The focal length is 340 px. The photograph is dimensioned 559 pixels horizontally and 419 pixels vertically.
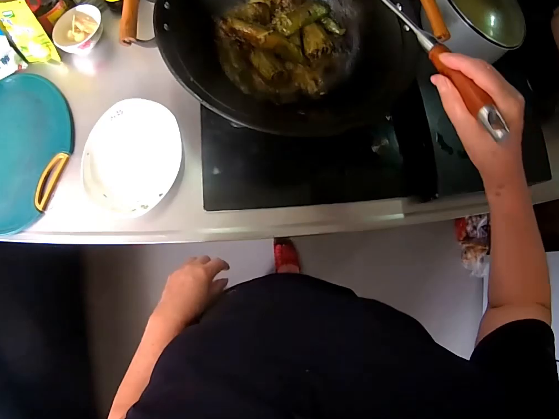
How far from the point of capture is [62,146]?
21.39 inches

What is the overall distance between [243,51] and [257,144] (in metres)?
0.157

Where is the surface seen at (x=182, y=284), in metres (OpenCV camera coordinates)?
(-0.134, 0.108, 0.463)

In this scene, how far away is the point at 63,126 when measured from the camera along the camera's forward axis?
0.548m

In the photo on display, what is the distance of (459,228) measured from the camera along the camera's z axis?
1371 mm

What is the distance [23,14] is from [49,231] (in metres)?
0.425

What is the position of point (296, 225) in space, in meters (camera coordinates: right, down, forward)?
(0.031, 0.029, 0.606)

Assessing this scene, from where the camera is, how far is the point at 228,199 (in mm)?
577

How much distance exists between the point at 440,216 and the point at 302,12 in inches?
17.88

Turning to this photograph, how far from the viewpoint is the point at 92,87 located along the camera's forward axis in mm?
589

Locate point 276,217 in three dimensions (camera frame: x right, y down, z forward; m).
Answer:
(-0.006, 0.013, 0.596)

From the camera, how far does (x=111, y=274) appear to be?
1.088 meters

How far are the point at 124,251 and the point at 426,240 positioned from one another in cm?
118.0

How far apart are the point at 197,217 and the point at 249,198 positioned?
9.5cm

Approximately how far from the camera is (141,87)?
627mm

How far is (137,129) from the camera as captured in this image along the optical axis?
0.542m

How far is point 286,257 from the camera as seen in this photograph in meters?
1.320

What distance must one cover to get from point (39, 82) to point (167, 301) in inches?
20.95
